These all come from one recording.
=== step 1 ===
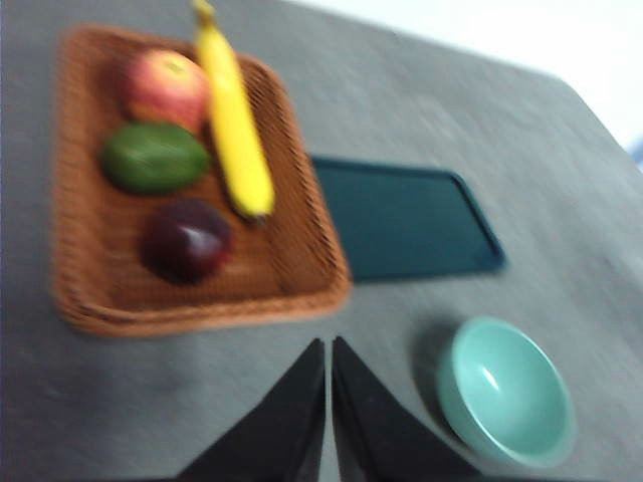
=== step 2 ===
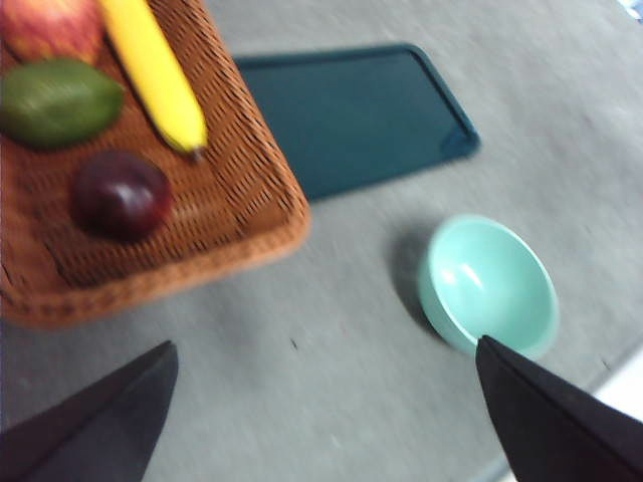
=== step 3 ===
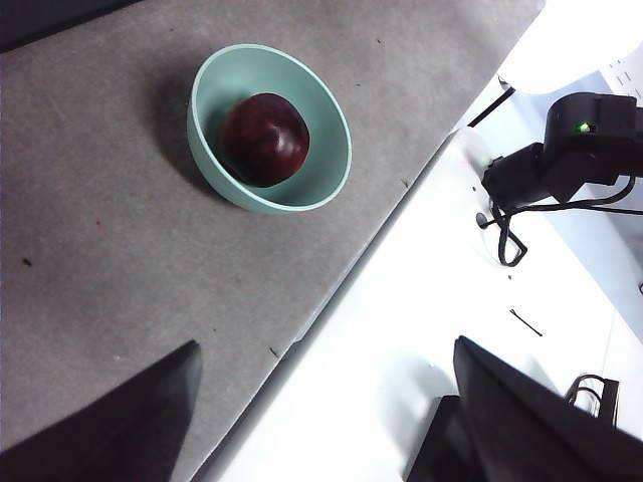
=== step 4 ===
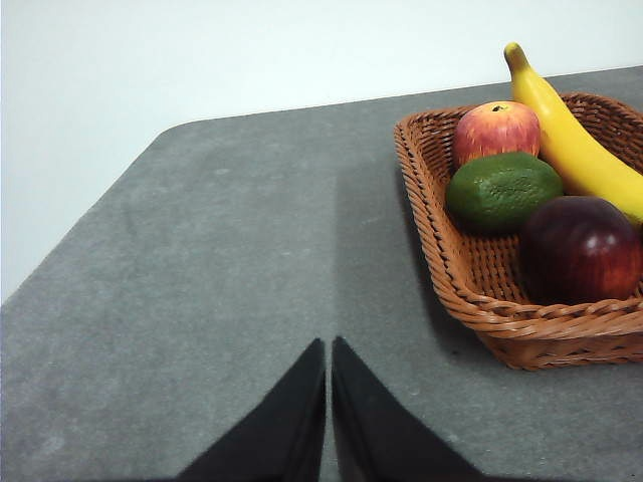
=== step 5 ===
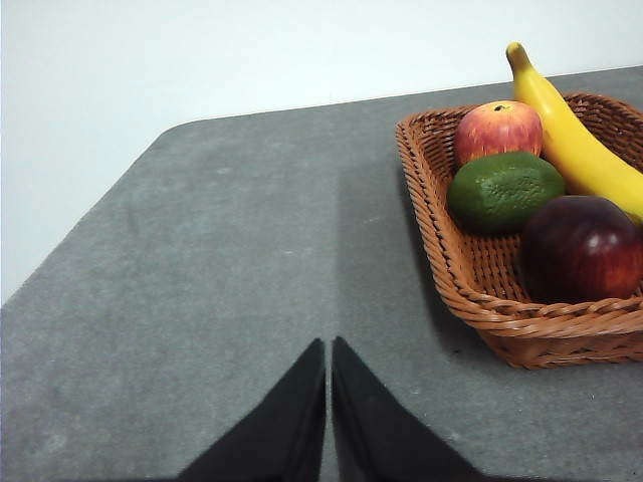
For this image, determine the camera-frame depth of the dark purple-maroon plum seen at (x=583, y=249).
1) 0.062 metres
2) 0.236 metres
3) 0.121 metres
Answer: 2
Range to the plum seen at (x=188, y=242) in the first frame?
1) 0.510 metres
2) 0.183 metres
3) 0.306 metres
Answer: 3
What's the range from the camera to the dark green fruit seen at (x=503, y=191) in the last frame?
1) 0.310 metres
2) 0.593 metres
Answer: 1
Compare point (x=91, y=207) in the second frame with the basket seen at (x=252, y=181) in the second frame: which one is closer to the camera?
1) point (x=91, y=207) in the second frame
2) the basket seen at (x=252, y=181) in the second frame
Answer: 1
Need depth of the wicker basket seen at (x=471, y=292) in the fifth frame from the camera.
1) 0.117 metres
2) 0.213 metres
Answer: 2
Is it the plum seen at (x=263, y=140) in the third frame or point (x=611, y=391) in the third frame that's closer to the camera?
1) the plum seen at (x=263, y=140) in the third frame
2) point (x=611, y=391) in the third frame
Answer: 1
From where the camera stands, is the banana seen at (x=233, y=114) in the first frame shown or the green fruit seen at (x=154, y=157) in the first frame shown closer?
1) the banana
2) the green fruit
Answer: 2
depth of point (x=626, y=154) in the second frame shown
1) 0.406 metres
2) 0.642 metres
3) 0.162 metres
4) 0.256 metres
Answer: 2
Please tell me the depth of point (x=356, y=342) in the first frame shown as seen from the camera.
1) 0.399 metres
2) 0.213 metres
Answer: 1
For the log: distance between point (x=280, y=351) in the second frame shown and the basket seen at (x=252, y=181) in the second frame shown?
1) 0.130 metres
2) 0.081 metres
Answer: 1
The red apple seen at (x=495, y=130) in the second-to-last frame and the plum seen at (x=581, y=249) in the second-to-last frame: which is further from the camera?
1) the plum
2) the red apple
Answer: 2
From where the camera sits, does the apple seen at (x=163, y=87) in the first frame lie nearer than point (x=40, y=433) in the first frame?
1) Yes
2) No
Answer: 2
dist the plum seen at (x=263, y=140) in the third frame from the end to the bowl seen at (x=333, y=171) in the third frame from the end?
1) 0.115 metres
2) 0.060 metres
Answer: 2
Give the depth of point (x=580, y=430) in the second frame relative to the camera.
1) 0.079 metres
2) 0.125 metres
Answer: 1
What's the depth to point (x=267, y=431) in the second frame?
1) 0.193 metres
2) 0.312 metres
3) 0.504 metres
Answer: 2
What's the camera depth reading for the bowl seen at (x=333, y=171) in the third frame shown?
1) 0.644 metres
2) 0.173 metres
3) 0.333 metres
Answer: 3
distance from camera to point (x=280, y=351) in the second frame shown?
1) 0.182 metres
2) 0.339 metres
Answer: 2
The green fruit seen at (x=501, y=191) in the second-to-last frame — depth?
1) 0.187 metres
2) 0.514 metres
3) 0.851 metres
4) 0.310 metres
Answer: 4
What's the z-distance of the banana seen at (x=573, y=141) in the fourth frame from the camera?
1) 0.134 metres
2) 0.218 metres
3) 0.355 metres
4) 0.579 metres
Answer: 3
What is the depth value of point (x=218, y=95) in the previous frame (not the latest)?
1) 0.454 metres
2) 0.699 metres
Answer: 2
